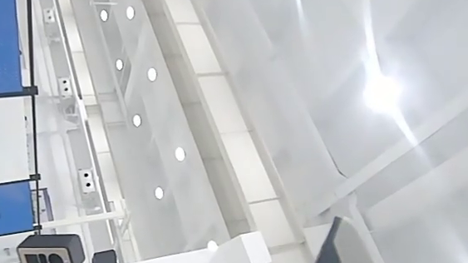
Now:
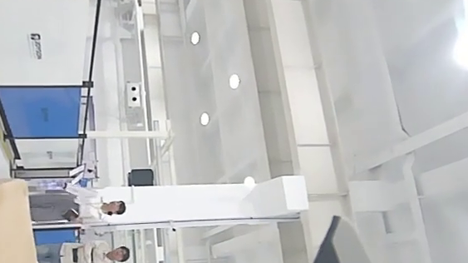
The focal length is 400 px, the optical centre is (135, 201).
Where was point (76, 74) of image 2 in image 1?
[22, 169]
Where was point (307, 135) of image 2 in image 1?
[255, 192]
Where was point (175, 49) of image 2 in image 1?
[120, 133]
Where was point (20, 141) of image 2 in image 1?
out of view
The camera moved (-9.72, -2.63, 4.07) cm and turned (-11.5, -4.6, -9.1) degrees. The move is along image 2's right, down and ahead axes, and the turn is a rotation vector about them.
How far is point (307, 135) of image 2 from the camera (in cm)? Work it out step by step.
In image 1: (255, 192)
Lens distortion: small
With the camera's turn undone = (255, 192) rotated by (11.5, 4.6, 9.1) degrees = (300, 132)
Parallax in x = 300 - 307 = -7 px, too small to triangulate
Estimated depth: about 530.6 cm
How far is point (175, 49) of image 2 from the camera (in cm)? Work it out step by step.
In image 1: (120, 133)
Lens distortion: small
With the camera's turn undone = (120, 133) rotated by (11.5, 4.6, 9.1) degrees = (170, 47)
Parallax in x = 170 - 175 = -5 px, too small to triangulate
Estimated depth: about 751.8 cm
